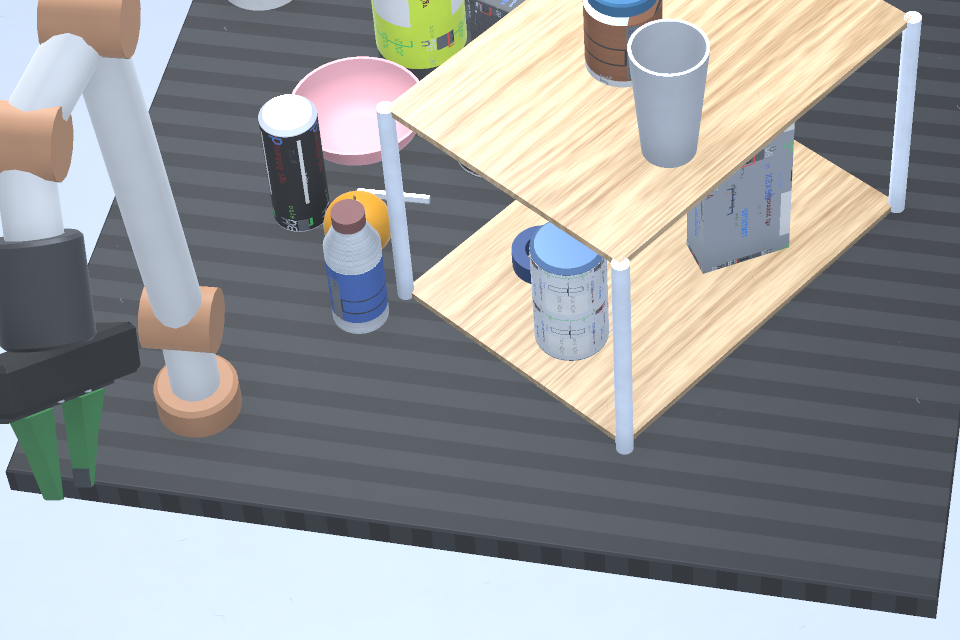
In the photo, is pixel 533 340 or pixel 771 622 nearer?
pixel 533 340

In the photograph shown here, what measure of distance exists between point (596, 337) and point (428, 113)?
0.847 ft

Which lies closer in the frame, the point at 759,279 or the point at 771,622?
the point at 759,279

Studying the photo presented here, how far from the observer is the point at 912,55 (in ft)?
7.829

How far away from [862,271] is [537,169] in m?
0.381

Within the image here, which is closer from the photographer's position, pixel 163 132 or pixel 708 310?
pixel 708 310

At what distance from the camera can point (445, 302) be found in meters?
2.489

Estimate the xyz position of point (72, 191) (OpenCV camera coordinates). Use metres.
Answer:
(-0.577, -0.182, 3.919)

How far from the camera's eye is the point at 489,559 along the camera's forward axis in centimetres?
346.6

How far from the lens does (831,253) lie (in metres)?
2.502

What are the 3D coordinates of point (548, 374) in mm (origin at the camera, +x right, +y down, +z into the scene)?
(60, 48, 2429)

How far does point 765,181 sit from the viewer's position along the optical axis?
95.67 inches

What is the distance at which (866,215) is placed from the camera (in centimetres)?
253.0

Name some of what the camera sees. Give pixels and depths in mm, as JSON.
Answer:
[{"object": "cup", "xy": [668, 88], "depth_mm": 2182}, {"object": "can", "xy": [294, 162], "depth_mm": 2489}]

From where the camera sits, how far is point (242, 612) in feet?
11.269

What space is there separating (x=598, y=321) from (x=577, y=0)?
279 mm

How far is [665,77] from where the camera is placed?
2171 millimetres

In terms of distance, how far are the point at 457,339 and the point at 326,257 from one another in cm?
14.3
